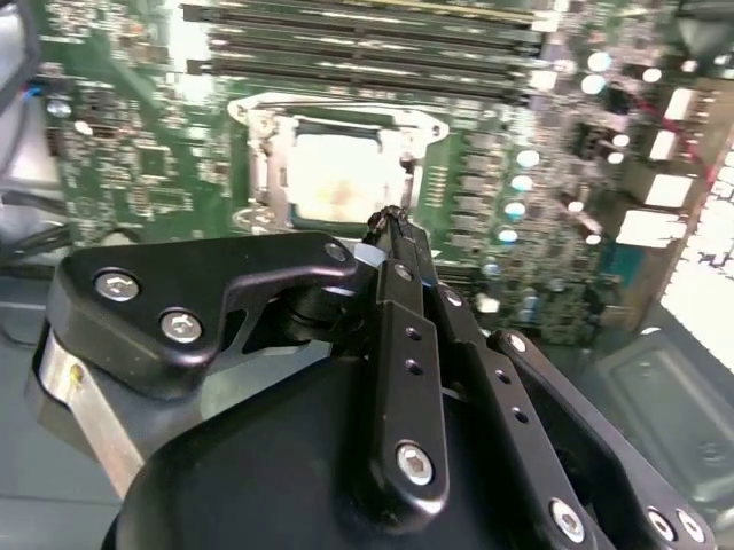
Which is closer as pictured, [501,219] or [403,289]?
[403,289]

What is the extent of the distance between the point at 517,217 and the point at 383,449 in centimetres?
19.8

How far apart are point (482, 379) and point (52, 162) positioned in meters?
0.26

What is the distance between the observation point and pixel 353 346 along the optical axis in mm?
105

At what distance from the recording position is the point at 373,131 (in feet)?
0.70

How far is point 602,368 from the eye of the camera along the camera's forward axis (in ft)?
0.72

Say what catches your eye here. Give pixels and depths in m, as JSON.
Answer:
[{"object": "cpu", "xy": [338, 172], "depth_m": 0.222}]

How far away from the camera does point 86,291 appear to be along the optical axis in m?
0.07

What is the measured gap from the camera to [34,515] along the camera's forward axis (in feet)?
1.07

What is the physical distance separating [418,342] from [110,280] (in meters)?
0.06

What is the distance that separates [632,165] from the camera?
0.22 metres

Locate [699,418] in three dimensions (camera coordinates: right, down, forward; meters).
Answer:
(0.128, 0.057, 0.172)

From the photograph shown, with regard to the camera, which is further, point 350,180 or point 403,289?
point 350,180

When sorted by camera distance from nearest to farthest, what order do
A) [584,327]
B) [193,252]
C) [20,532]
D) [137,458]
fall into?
[137,458]
[193,252]
[584,327]
[20,532]

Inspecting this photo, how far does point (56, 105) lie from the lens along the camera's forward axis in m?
0.22

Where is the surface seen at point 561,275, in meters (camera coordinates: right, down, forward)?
(0.111, 0.002, 0.256)

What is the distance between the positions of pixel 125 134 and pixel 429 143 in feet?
0.49

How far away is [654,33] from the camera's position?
199 mm
